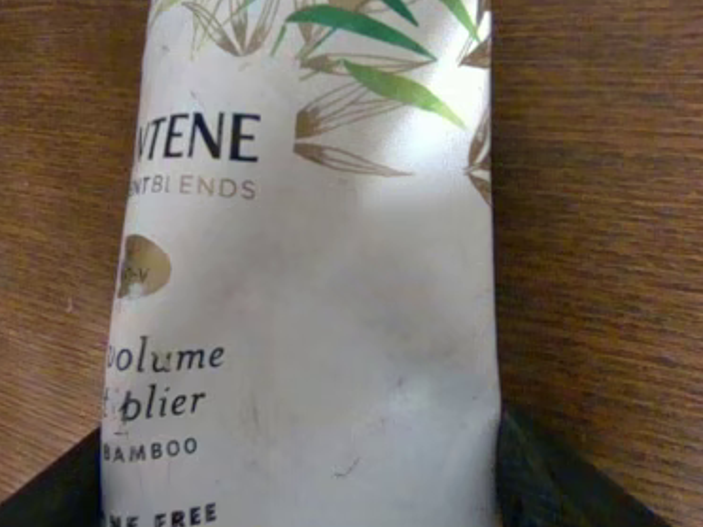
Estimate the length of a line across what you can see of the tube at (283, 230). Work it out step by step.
Actual size ≈ 5.0 cm
Opposite edges: (123, 230), (492, 230)
Size in the image = 492 − 123 = 369 px
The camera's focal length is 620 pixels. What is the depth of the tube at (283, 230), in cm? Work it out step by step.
Depth = focal length × actual size ÷ size in the image = 620 × 5.0 ÷ 369 = 8.4 cm
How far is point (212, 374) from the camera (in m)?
0.076
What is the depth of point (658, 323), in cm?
8.8
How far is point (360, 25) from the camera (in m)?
0.080
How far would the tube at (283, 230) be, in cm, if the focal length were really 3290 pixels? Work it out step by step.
Depth = focal length × actual size ÷ size in the image = 3290 × 5.0 ÷ 369 = 44.6 cm
